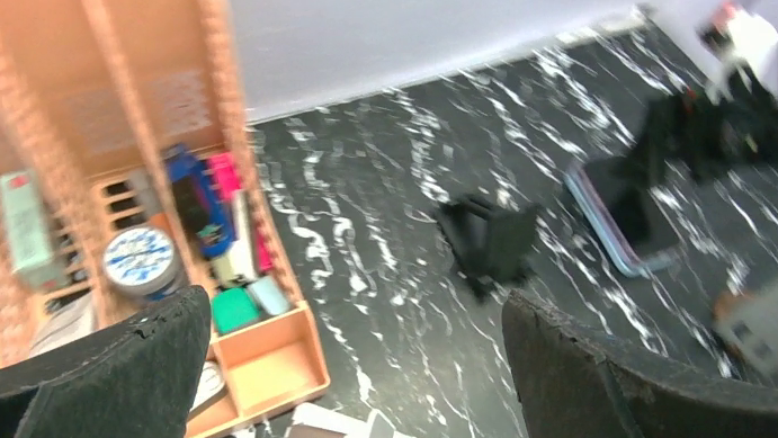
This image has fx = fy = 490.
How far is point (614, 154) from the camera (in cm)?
67.8
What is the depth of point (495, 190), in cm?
62.4
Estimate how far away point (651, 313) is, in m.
0.565
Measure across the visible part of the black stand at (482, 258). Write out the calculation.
Actual size ≈ 11.0 cm
Edges: (477, 298), (490, 201)
Size in pixels = sqrt((490 - 477)^2 + (298 - 201)^2) = 98 px
